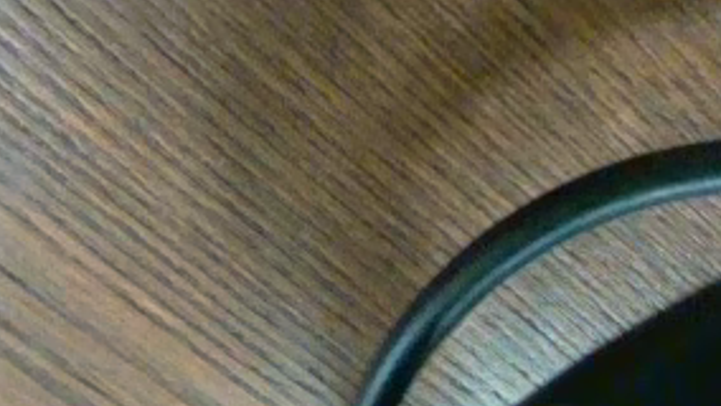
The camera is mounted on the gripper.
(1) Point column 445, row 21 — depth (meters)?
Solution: 0.096 m.
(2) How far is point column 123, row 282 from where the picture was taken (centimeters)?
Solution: 11.2 cm.
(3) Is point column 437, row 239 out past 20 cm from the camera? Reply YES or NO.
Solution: NO.
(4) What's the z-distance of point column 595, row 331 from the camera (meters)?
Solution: 0.107 m.
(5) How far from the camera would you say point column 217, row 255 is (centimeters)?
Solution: 10.9 cm.
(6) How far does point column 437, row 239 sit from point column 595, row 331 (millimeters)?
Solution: 24 mm.
